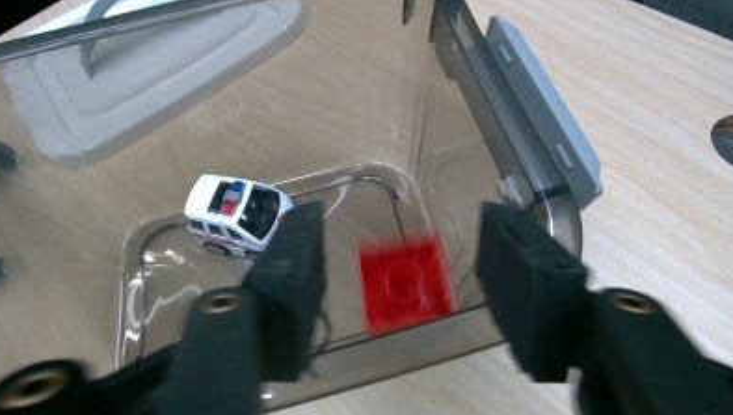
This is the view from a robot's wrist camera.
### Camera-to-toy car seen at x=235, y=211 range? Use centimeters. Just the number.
22.5

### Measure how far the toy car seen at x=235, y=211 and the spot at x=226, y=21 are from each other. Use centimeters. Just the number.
9.7

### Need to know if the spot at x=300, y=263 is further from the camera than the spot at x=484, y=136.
no

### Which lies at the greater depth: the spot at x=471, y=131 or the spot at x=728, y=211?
spot at x=728, y=211

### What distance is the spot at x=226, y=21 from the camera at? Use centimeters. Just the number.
18.1

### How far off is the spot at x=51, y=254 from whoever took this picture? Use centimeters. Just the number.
27.1

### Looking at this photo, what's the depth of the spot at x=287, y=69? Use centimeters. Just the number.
22.0

